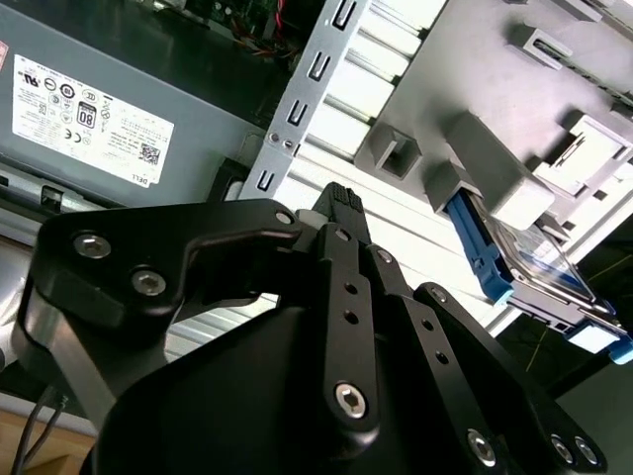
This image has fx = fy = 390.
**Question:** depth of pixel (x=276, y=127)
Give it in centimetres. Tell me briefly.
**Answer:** Roughly 18.0 centimetres from the viewpoint.

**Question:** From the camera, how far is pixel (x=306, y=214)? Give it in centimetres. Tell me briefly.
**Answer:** Somewhere near 13.8 centimetres.

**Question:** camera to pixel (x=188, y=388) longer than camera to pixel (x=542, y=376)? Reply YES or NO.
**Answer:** NO

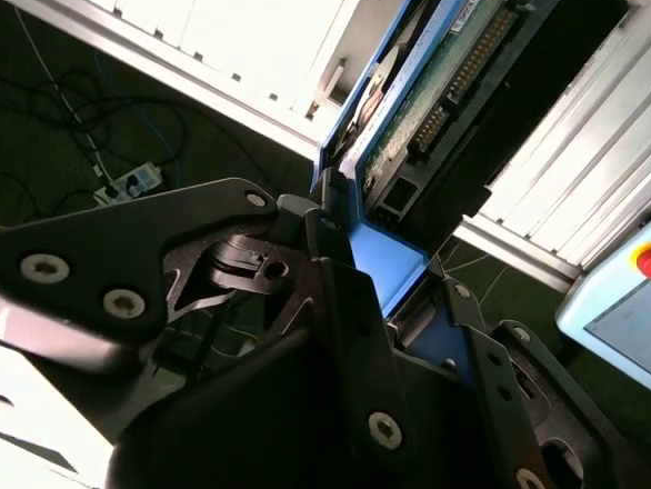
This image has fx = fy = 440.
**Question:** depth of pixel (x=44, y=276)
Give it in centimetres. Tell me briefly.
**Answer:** Roughly 6.6 centimetres from the viewpoint.

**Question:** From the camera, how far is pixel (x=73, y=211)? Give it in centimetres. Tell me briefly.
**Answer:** Somewhere near 146.5 centimetres.

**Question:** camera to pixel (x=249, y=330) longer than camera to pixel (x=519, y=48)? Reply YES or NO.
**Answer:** YES

